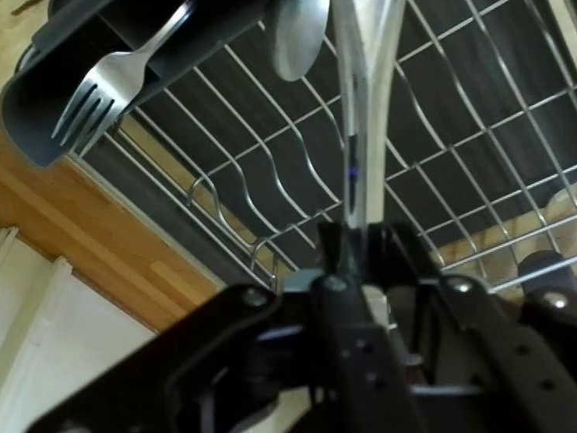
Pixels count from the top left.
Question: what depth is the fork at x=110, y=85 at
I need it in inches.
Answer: About 11.9 in.

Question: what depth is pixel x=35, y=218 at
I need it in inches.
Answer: About 73.8 in.

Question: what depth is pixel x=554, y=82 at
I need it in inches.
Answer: About 16.5 in.

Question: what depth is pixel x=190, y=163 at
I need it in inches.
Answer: About 18.7 in.

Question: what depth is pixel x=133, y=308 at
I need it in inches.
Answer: About 84.3 in.

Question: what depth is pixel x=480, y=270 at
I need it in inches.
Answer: About 19.9 in.

